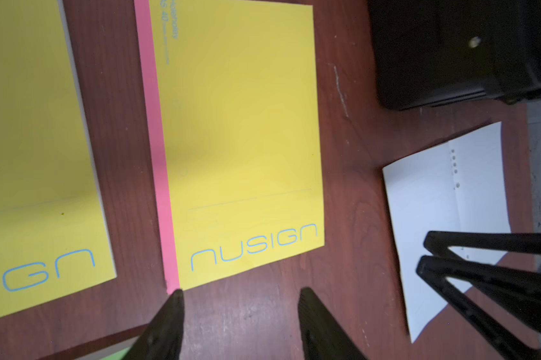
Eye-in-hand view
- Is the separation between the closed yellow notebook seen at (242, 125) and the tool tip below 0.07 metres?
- no
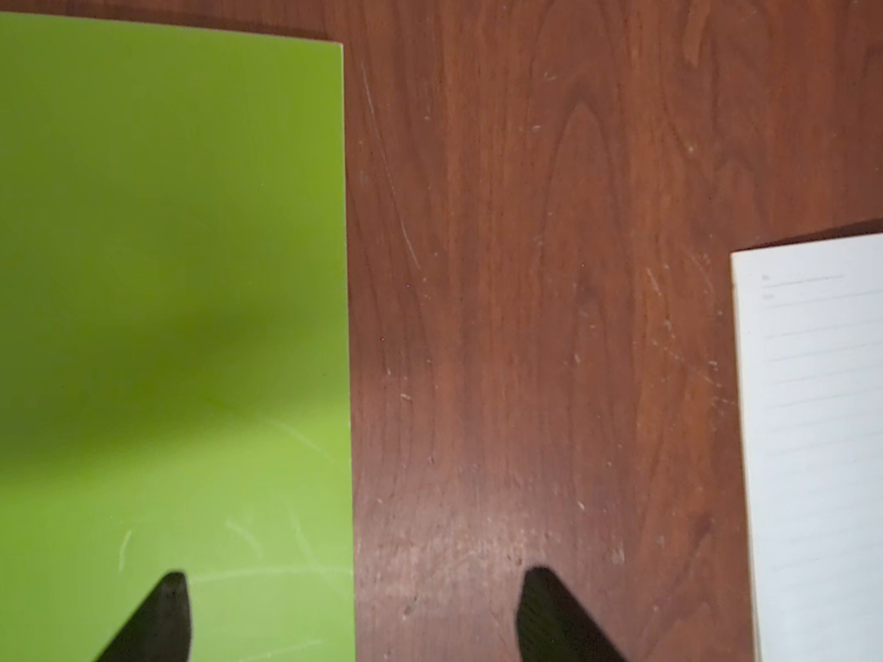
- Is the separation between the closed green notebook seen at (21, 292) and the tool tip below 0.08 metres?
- no
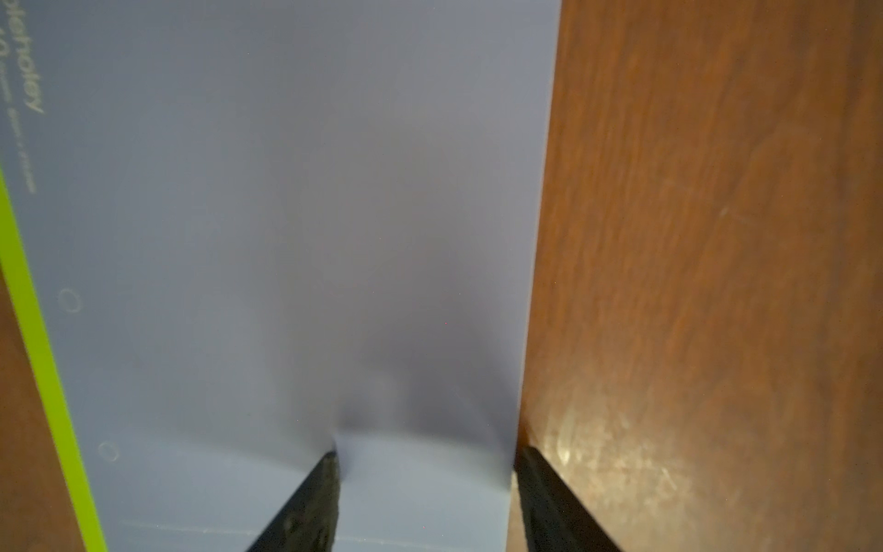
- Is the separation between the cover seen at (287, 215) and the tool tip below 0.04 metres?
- no
